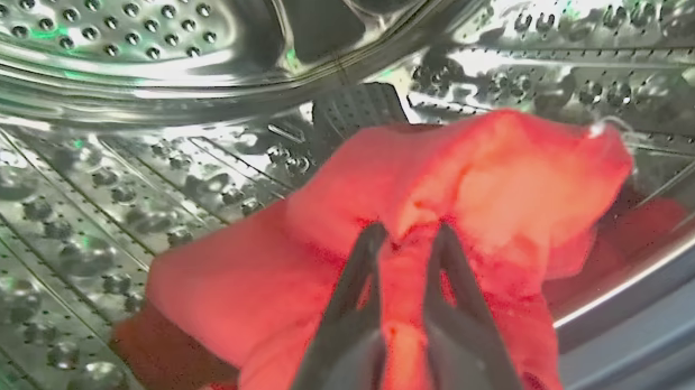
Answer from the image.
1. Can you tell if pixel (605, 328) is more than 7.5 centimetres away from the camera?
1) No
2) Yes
2
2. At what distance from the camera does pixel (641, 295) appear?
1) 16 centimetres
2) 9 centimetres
1
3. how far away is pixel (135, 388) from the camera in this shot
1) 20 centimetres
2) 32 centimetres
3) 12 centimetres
1
